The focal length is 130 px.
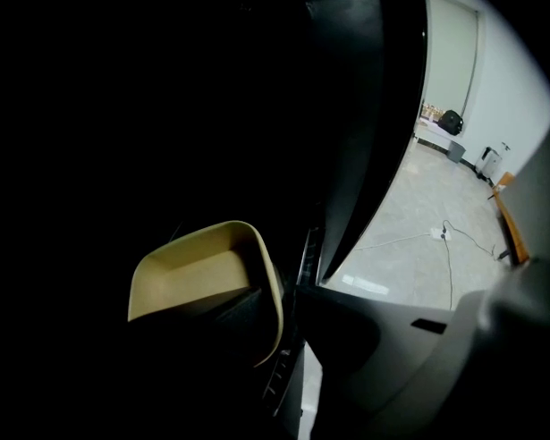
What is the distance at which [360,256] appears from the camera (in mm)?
769

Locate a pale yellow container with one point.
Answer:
(196, 275)

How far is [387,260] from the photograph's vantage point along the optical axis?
70.3 centimetres

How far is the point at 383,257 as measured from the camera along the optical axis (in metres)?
0.72

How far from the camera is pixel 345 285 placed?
69.2 centimetres
